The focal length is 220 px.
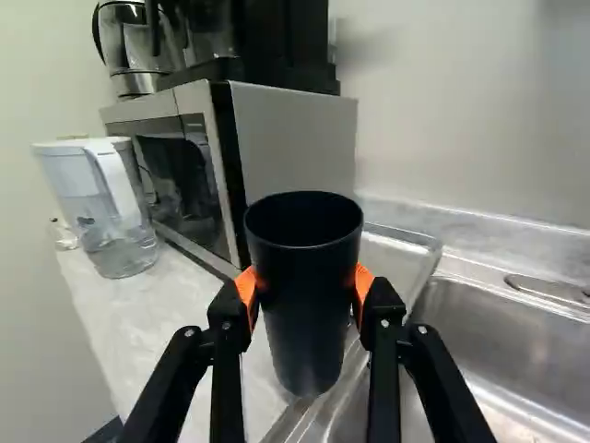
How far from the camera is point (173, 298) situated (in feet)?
1.285

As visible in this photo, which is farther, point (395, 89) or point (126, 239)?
point (395, 89)

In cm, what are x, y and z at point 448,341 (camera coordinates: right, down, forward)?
(29.5, 22.7, 44.3)

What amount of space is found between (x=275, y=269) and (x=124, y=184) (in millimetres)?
354

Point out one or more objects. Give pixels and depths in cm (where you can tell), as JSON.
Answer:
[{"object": "filter pitcher", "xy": [109, 208]}, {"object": "tray", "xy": [394, 259], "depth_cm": 48.4}, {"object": "black cup", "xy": [308, 309], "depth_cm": 13.5}, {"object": "microwave", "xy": [295, 138], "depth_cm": 37.0}]

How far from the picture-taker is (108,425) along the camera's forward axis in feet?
2.828

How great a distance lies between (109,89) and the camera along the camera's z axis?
1.948 feet

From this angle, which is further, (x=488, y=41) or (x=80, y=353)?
(x=80, y=353)

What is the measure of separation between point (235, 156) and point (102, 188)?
261mm

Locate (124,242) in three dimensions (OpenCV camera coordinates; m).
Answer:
(-0.352, 0.023, 0.429)

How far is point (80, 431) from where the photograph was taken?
79.4 centimetres

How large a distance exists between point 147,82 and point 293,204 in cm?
56.5

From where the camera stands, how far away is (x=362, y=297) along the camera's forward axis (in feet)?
0.475

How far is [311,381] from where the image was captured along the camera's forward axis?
6.93 inches

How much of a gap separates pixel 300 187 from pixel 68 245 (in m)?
0.641

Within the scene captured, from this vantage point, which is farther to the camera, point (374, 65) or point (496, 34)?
point (374, 65)

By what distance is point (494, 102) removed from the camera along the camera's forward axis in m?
0.407

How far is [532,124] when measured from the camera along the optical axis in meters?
0.385
